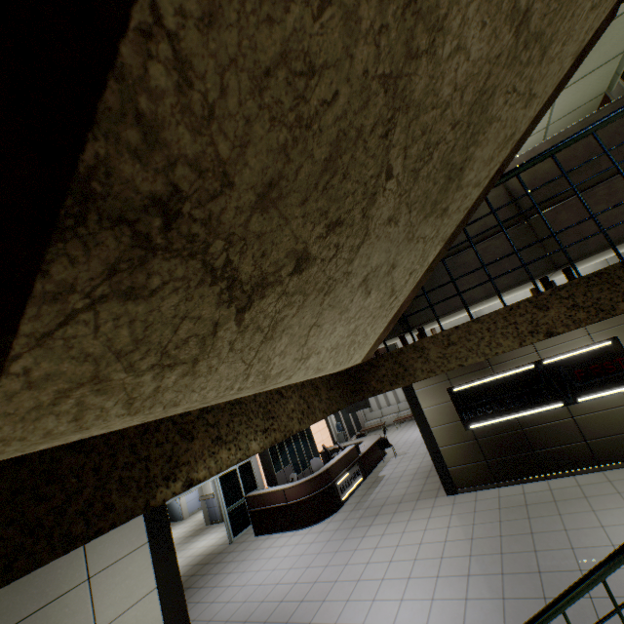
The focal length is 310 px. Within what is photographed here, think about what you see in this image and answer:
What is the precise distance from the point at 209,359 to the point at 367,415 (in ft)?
70.8

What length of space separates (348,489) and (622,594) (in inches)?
291

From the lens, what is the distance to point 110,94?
481mm

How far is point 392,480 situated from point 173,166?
1165 centimetres

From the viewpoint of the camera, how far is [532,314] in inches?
84.1

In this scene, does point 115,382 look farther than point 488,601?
No

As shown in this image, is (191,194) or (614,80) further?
(614,80)

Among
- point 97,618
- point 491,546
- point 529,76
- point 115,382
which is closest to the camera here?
point 115,382

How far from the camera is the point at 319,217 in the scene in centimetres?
104

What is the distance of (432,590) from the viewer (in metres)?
4.88

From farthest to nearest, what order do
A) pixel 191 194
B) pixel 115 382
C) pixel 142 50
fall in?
pixel 115 382, pixel 191 194, pixel 142 50

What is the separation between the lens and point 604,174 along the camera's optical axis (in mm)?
2268

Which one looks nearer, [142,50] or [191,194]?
[142,50]

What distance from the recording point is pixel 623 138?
2229 mm

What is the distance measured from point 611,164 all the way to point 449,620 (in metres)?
5.61

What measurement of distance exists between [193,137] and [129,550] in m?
4.68

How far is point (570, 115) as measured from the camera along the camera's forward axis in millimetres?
6293

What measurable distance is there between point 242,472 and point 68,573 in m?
8.89

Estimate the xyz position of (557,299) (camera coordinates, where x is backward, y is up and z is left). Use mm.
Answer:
(-2076, 81, -1632)

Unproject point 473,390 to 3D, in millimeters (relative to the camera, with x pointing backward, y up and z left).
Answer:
(-7613, -1915, -3937)

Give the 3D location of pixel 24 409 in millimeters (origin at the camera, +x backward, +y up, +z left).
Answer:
(-686, -213, 631)

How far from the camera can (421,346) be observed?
2.49 m

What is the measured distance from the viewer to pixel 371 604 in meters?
5.04
